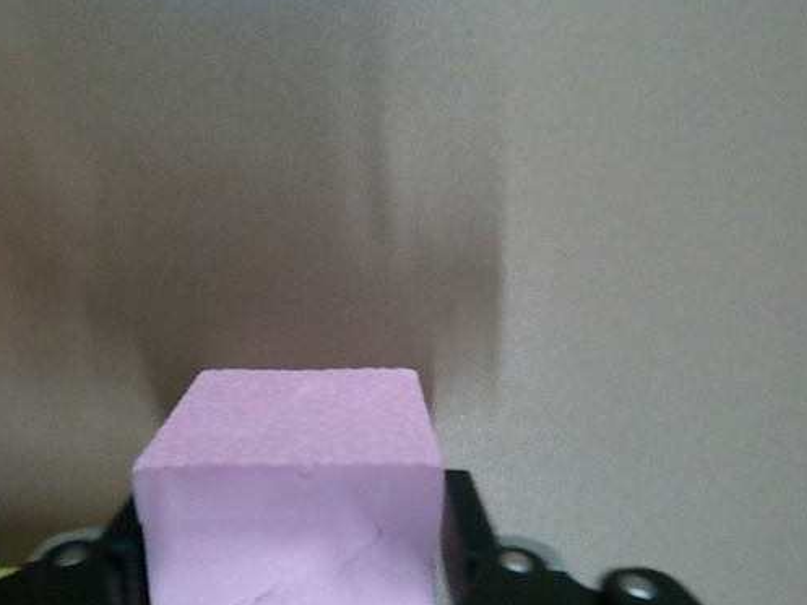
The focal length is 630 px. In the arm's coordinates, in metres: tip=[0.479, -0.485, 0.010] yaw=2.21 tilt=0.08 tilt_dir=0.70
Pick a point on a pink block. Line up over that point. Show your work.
Pink block: pixel (289, 518)
Going straight down, the gripper lands at: (311, 517)
Offset right in the picture ≈ -0.002 m
Offset up in the picture ≈ 0.025 m
Picture right, in the arm's axes = (cos(yaw), sin(yaw)) = (cos(2.21), sin(2.21)) = (-0.597, 0.803)
Picture up, in the arm's axes = (-sin(yaw), cos(yaw)) = (-0.803, -0.597)
Move = offset right × picture right + offset up × picture up = -0.002 × (-0.597, 0.803) + 0.025 × (-0.803, -0.597) = (-0.019, -0.017) m
New position = tip + move = (0.479, -0.485) + (-0.019, -0.017) = (0.460, -0.502) m
Distance to move = √((-0.019)² + (-0.017)²) = 0.025 m
Already lined up (within 0.02 m)? 0.025 ≥ 0.02, so no
